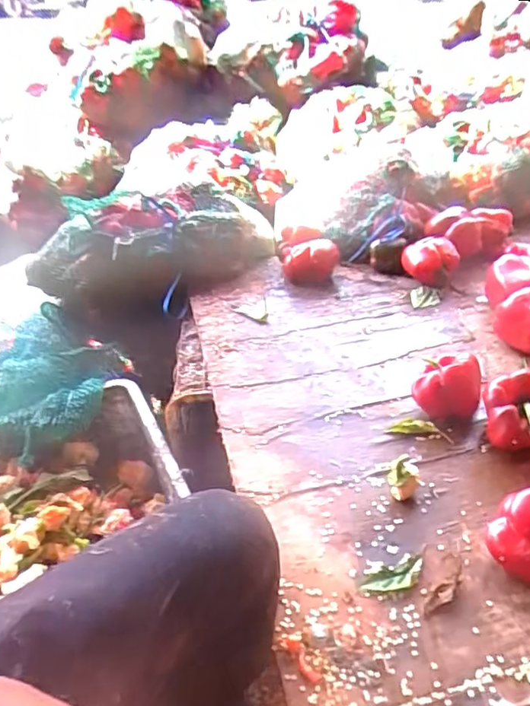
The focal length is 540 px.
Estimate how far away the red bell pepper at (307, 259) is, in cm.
103.2
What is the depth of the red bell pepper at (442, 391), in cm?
70.2
